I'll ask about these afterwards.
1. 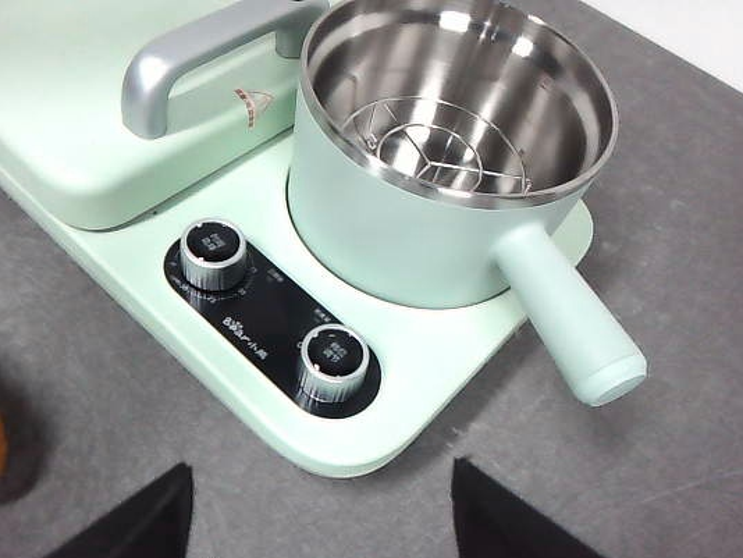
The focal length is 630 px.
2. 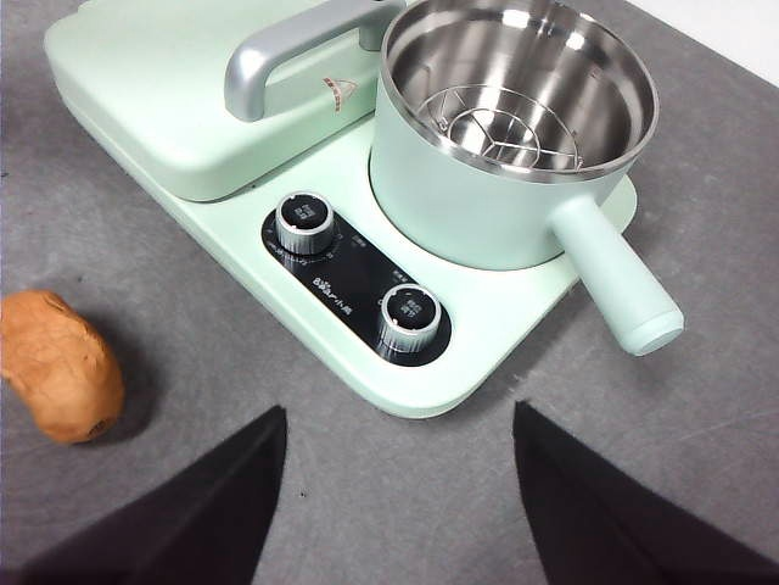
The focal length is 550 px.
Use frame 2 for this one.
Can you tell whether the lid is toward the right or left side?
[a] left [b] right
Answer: a
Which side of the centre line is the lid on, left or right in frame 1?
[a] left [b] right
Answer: a
